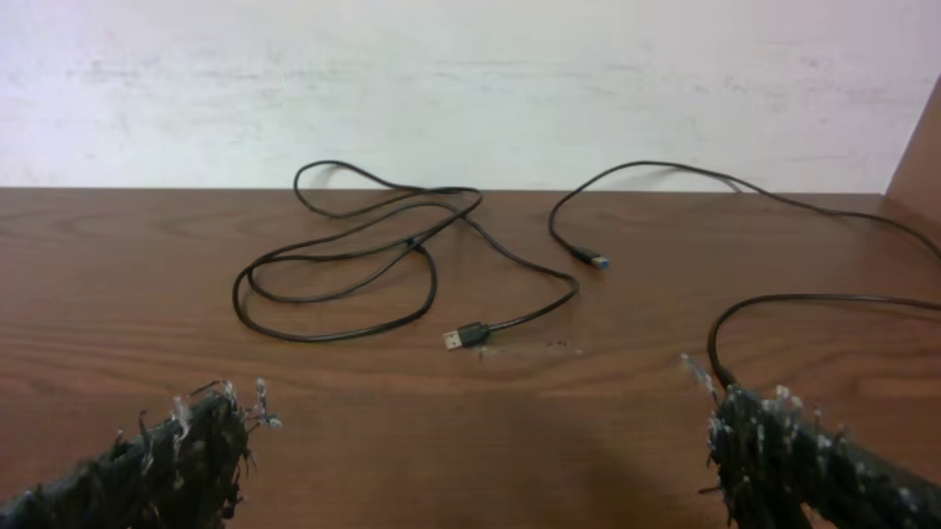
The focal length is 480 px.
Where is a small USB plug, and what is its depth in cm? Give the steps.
Pixel: (472, 332)
Edge pixels: (444, 341), (489, 330)
Apparent size = sqrt((489 - 444)^2 + (341 - 330)^2) = 46 px
Physical size: about 3.5 cm
Distance from the camera = focal length * physical size / apparent size = 480 * 3.5 / 46 = 36.5 cm
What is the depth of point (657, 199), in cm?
60.1
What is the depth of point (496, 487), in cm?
26.5
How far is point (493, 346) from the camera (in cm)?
36.5
